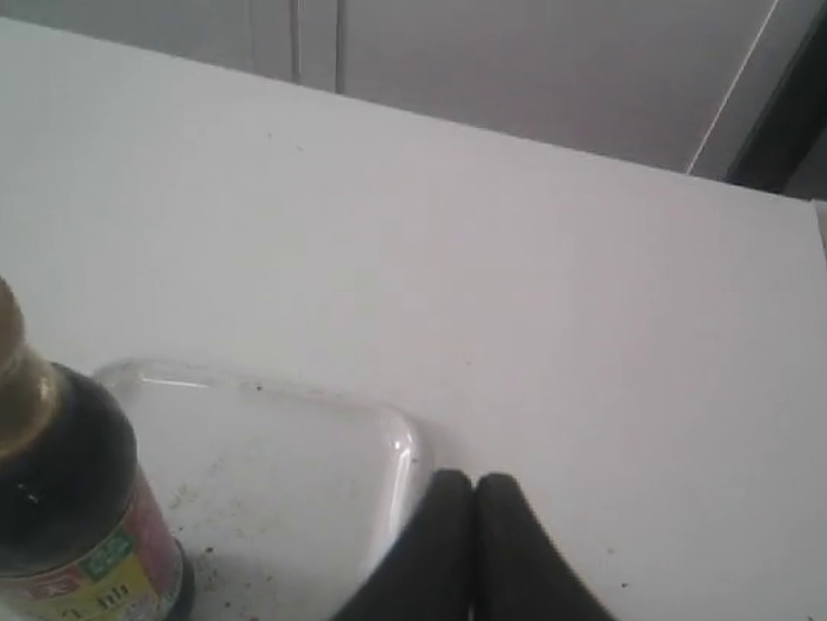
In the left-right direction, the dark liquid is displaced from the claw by 122mm left.
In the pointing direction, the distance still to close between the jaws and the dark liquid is 97mm.
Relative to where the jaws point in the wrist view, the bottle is 92mm down.
